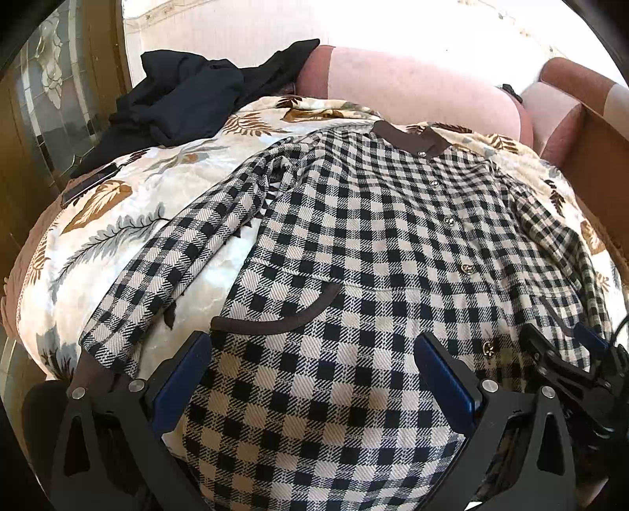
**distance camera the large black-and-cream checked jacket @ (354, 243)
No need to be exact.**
237 mm

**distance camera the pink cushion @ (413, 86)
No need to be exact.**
494 mm

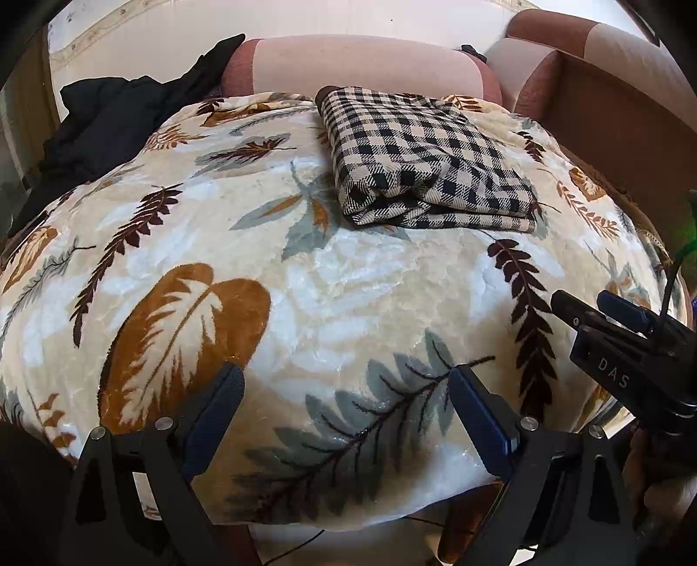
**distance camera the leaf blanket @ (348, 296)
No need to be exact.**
174 mm

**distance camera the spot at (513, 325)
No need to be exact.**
165 mm

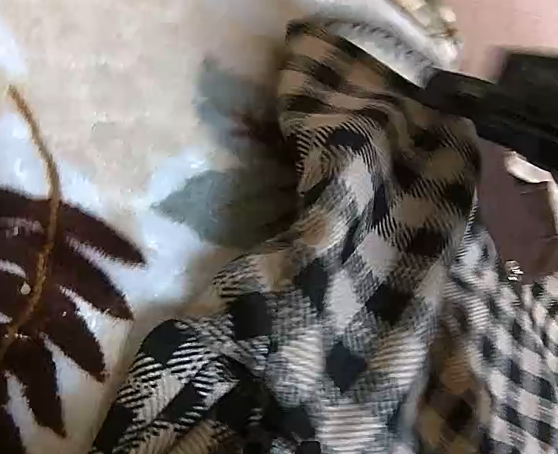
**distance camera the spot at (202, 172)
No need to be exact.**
169 mm

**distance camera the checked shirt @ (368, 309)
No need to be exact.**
150 mm

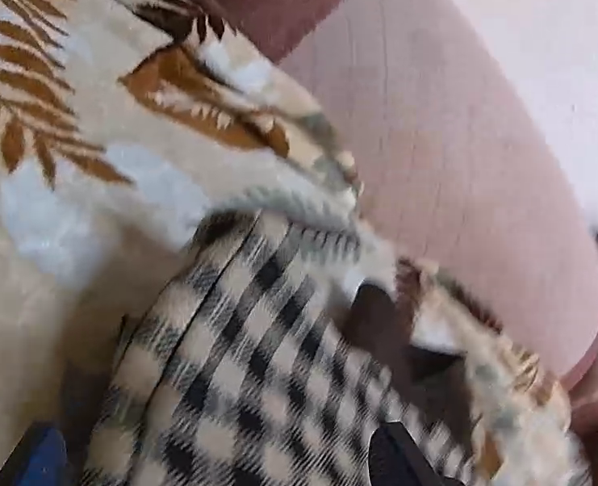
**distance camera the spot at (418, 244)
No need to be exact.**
539 mm

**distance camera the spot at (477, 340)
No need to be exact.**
538 mm

